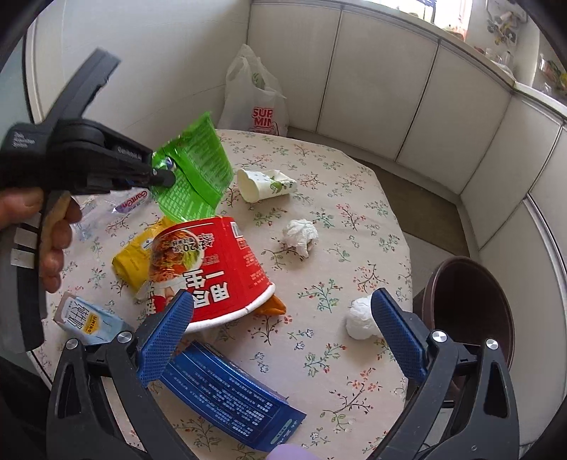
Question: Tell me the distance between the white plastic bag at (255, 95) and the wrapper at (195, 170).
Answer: Measured in 3D, the distance from the white plastic bag at (255, 95) to the wrapper at (195, 170) is 672 mm.

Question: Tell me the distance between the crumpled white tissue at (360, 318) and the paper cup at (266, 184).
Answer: Measured in 3D, the distance from the crumpled white tissue at (360, 318) to the paper cup at (266, 184) is 229 mm.

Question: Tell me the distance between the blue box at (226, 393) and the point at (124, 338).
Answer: Measured in 3D, the distance from the blue box at (226, 393) to the point at (124, 338) is 127 mm.

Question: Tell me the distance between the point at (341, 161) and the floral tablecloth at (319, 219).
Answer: Measured in 3D, the distance from the point at (341, 161) to the floral tablecloth at (319, 219) is 212 mm.

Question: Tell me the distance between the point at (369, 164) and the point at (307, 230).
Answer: Measured in 3D, the distance from the point at (369, 164) to the point at (307, 230) is 848 mm.

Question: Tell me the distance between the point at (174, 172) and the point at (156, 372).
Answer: Measured in 3D, the distance from the point at (174, 172) to the point at (156, 372) is 201 mm.

